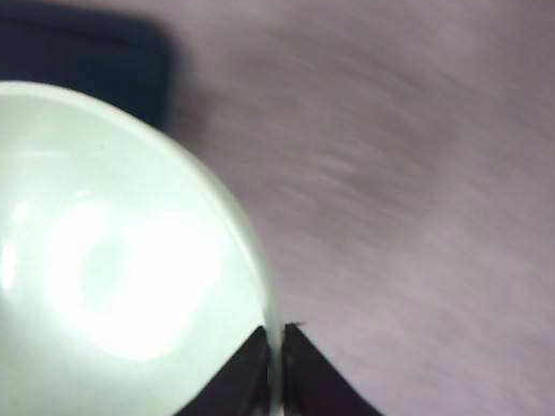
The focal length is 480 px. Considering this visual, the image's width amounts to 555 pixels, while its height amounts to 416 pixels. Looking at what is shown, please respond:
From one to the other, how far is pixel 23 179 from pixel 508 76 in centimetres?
21.4

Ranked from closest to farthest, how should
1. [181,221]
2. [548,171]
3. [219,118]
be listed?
[181,221]
[548,171]
[219,118]

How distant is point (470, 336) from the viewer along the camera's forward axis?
0.783 feet

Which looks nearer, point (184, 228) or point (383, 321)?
point (184, 228)

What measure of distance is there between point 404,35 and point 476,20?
3.4 centimetres

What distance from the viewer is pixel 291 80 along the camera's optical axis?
0.256 metres

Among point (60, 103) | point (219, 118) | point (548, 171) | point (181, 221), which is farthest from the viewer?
point (219, 118)

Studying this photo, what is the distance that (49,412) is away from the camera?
0.149 meters

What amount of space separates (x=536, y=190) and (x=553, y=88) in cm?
4.8

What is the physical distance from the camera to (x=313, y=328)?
9.95 inches

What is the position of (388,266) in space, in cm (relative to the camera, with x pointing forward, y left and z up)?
(24.6, -5.6, -3.0)

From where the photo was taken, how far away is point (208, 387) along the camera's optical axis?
0.297 ft

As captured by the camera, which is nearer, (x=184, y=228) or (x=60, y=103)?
(x=60, y=103)

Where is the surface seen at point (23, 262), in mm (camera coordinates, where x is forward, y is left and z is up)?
(154, 81, -17)

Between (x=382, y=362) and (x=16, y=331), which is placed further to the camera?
(x=382, y=362)

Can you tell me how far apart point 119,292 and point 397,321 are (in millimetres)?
145

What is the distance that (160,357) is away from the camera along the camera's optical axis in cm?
15.7

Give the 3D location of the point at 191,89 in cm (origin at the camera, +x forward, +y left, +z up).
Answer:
(26.5, 4.6, 6.4)

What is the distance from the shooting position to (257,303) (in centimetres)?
12.8

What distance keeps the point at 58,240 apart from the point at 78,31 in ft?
0.539

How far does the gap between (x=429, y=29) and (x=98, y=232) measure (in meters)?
0.185

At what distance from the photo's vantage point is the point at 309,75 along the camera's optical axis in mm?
254

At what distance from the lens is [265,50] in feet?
0.846
